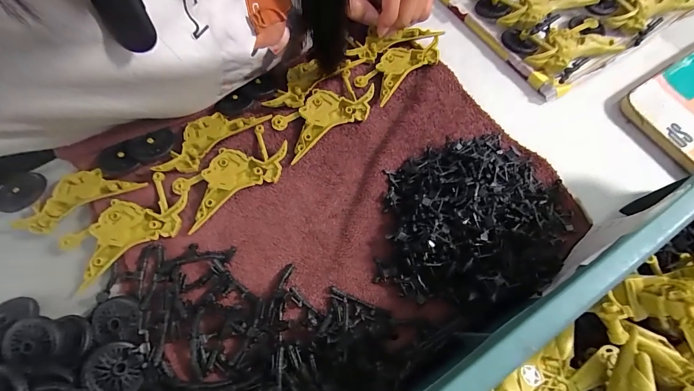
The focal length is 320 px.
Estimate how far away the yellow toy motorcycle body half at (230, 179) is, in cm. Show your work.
Endpoints: (188, 233), (287, 141)
Actual span ≈ 11.8 cm
Span in the image = √((287 - 188)² + (233 - 141)²) = 135 px
Depth = focal length × actual span / span in the image = 320 × 11.8 / 135 = 28.0 cm
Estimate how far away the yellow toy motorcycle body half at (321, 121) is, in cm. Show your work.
Endpoints: (290, 164), (374, 84)
Actual span ≈ 11.0 cm
Span in the image = √((374 - 290)² + (164 - 84)²) = 116 px
Depth = focal length × actual span / span in the image = 320 × 11.0 / 116 = 30.3 cm
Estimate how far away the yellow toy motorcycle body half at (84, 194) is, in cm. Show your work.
Endpoints: (13, 225), (147, 183)
Actual span ≈ 12.0 cm
Span in the image = √((147 - 13)² + (225 - 183)²) = 140 px
Depth = focal length × actual span / span in the image = 320 × 12.0 / 140 = 27.4 cm
